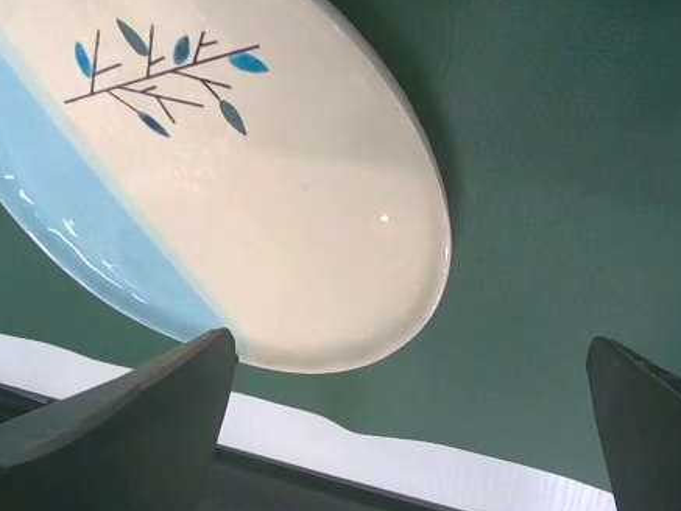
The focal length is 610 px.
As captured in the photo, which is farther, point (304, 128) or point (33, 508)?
point (304, 128)

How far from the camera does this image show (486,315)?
0.785ft

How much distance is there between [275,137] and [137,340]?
0.194 meters

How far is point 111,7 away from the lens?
190 mm

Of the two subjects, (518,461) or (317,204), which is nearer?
(317,204)

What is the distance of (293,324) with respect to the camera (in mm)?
277

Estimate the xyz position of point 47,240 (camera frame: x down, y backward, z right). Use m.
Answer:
(-0.007, -0.291, -0.133)

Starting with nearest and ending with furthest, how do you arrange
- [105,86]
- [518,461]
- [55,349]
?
[105,86], [518,461], [55,349]

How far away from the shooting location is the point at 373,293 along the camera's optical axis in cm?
24.1

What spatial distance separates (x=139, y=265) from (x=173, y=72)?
4.46 inches

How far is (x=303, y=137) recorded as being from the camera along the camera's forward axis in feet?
0.652

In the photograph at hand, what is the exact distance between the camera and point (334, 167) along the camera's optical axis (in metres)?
0.203

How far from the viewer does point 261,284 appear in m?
0.264

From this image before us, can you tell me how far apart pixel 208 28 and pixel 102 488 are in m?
0.136

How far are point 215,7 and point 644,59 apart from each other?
11.9 centimetres

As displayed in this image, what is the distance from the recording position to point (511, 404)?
0.275 m

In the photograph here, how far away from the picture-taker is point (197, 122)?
212 millimetres

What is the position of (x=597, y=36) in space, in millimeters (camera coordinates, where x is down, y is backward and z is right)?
(-57, -151, 66)

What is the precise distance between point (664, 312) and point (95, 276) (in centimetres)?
24.9

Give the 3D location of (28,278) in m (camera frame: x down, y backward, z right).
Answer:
(0.012, -0.345, -0.167)

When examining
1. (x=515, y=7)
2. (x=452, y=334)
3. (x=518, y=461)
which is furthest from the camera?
(x=518, y=461)

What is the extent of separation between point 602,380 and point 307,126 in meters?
0.116
